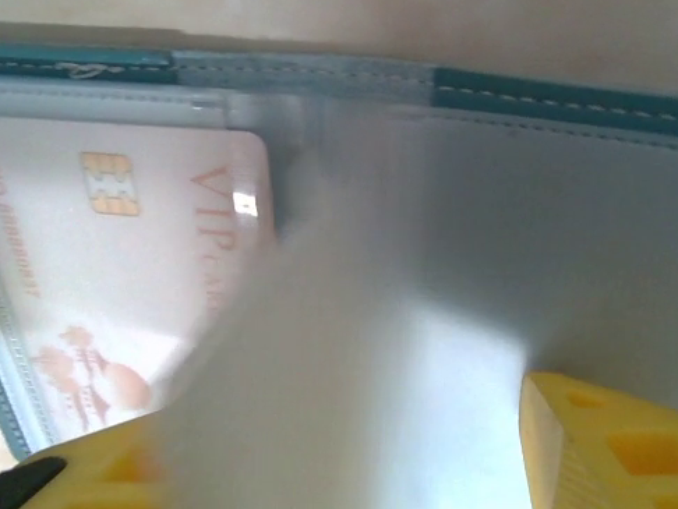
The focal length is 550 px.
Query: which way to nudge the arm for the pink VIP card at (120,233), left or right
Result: Left
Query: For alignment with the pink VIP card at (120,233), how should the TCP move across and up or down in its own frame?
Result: Left 2.2 inches / up 0.8 inches
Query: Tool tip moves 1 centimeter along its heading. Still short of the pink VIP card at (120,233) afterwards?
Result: Yep
